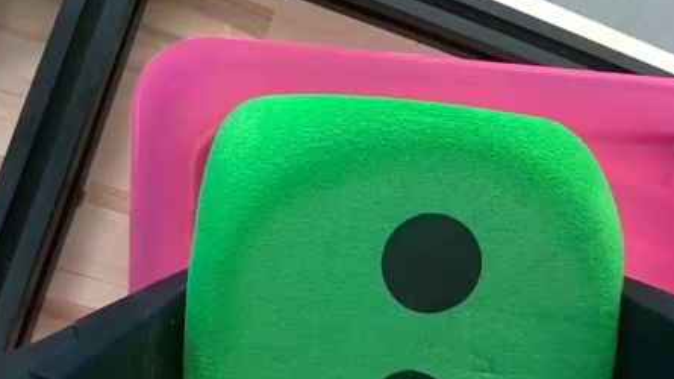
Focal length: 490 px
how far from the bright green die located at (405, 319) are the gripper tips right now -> Estimated at 25 millimetres.
